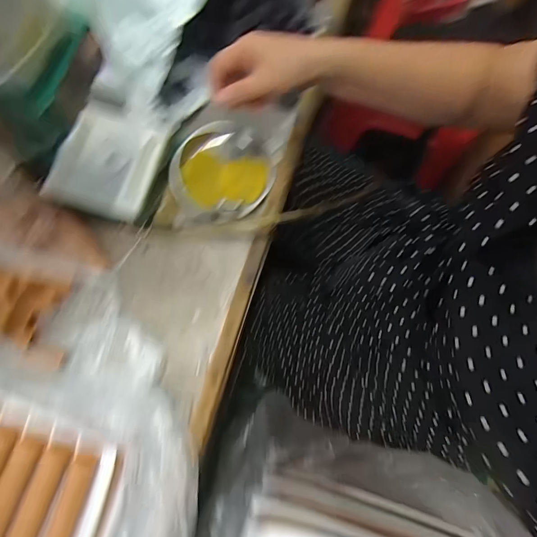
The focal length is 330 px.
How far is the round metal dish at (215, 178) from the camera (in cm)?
45.7
